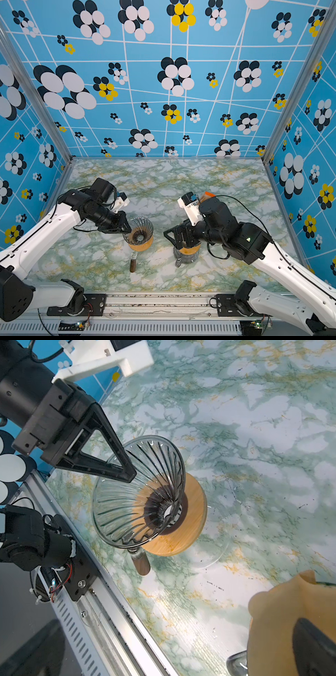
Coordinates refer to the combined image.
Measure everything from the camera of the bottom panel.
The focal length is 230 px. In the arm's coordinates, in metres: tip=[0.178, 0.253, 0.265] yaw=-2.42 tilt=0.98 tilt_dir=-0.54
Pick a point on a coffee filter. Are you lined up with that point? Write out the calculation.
Coffee filter: pixel (280, 613)
Where the gripper would land if lowered vertically: (257, 620)
Offset right in the image ~ 0.037 m
Offset up in the image ~ 0.007 m
Image right, in the arm's axes = (cos(yaw), sin(yaw)) = (cos(-2.42), sin(-2.42)) = (-0.751, -0.661)
Image up, in the arm's axes = (-sin(yaw), cos(yaw)) = (0.661, -0.751)
Move = offset right * image right + offset up * image up = 0.037 * (-0.751, -0.661) + 0.007 * (0.661, -0.751) = (-0.023, -0.030) m
New position = tip + move = (0.178, 0.253) + (-0.023, -0.030) = (0.155, 0.223) m
Length of the move = sqrt((-0.023)**2 + (-0.030)**2) = 0.038 m
Lined up (within 0.02 m)? 0.038 >= 0.02, so no
